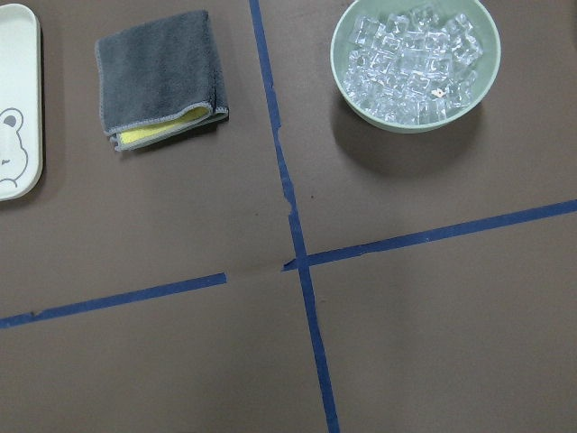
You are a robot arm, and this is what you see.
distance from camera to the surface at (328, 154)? 391 mm
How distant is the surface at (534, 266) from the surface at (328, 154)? 201 mm
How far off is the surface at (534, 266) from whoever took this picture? 350 mm
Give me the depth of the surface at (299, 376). 361 mm
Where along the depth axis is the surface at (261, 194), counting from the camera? 393 mm
